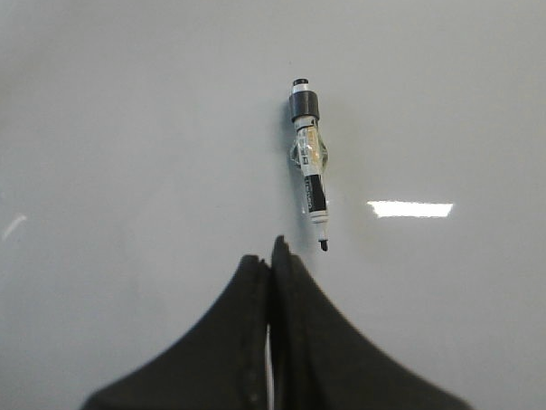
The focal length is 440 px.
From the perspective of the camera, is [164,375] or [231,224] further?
[231,224]

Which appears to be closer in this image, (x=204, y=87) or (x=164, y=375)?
(x=164, y=375)

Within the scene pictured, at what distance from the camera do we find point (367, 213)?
0.366m

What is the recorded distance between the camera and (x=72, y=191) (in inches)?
14.49

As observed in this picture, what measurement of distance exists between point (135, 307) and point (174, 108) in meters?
0.167

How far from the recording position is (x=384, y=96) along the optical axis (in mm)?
375

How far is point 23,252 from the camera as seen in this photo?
1.193 ft

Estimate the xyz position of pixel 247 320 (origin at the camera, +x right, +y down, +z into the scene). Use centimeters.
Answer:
(-0.5, 2.2, 8.7)

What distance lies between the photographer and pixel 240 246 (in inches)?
14.32

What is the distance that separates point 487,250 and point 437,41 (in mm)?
181

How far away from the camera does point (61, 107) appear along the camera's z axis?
0.375 m

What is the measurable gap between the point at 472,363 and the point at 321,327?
0.325m

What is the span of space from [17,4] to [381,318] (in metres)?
0.412

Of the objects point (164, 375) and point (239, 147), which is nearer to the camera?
point (164, 375)

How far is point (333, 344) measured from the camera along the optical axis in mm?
78

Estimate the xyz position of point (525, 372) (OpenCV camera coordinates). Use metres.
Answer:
(0.198, 0.131, 0.356)

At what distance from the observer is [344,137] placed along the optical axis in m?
0.372

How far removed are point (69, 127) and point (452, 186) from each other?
0.324m

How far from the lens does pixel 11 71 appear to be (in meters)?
0.379

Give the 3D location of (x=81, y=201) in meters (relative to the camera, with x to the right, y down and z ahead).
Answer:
(-0.157, -0.003, 0.367)

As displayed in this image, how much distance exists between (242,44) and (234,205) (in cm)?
14.1
